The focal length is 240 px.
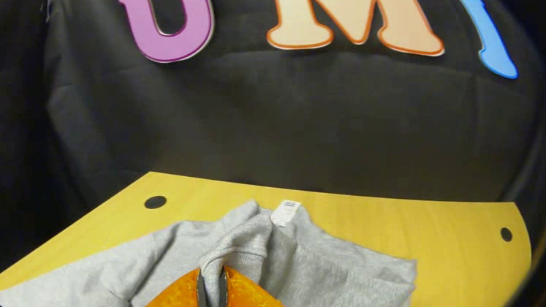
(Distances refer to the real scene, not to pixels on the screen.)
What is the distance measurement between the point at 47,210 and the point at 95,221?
484mm

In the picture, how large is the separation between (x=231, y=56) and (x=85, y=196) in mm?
841

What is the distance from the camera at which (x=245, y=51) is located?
1.445 feet

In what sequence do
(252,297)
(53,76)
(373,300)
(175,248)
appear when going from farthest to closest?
(53,76) → (175,248) → (373,300) → (252,297)

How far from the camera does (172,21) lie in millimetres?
420

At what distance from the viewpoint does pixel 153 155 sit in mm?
629

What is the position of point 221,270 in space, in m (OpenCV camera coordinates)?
(-0.027, 0.078, 0.121)

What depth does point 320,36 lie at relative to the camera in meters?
0.40

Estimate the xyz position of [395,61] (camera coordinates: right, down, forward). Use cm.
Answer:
(25.5, -20.0, 38.1)

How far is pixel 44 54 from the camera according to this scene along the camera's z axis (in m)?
0.48

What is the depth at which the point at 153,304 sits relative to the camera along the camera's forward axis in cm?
7.5

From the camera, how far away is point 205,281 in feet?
0.35

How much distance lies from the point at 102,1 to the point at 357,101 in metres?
0.73

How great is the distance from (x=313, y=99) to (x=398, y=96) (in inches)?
7.19

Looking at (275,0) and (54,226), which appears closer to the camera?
(275,0)

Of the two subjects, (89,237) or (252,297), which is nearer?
(252,297)

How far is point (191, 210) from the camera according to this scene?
48.8cm

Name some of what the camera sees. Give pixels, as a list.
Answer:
- wooden table [444,241]
